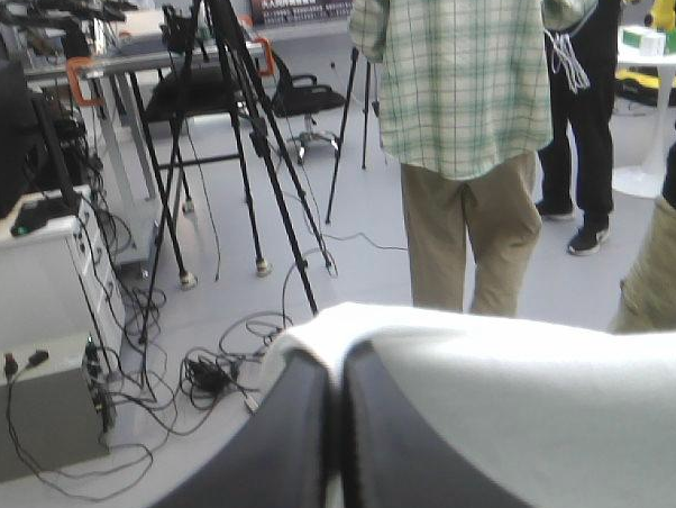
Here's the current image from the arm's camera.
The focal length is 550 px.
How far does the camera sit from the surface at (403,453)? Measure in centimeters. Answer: Roughly 7.5 centimeters.
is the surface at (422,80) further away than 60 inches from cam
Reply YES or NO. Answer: NO.
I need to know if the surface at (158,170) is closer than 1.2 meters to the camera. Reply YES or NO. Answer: NO.
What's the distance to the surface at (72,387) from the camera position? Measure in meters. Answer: Roughly 1.626 meters.
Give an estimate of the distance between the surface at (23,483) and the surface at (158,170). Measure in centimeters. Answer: Roughly 135.6 centimeters.
